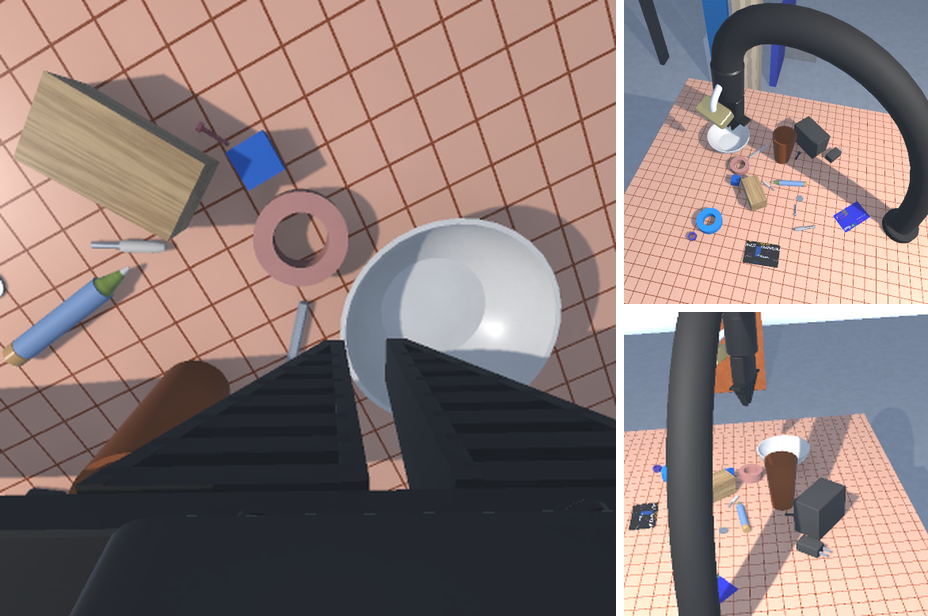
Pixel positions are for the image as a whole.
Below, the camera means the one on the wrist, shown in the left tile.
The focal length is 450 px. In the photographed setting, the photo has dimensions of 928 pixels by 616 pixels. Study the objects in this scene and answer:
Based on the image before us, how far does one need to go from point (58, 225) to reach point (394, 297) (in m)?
0.208

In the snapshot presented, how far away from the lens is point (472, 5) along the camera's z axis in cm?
23.2

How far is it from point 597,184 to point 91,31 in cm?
29.7

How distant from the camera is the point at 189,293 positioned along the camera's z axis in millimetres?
283

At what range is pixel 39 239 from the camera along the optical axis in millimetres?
270

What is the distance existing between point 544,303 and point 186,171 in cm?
21.0

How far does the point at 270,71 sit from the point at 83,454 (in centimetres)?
28.5

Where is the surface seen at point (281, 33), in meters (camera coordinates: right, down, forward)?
(-0.014, -0.145, 0.235)

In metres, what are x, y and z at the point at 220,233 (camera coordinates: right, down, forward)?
(-0.053, -0.045, 0.271)

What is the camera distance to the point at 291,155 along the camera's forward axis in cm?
25.6

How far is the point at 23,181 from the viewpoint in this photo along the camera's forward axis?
25.9cm

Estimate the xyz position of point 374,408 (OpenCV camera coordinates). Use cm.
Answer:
(4.7, 7.1, 31.4)

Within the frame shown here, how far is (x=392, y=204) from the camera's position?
0.266 metres

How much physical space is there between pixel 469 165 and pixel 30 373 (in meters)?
0.310

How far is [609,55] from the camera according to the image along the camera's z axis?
24.1 centimetres

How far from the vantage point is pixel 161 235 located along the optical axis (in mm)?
228

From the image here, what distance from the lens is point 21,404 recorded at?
308mm
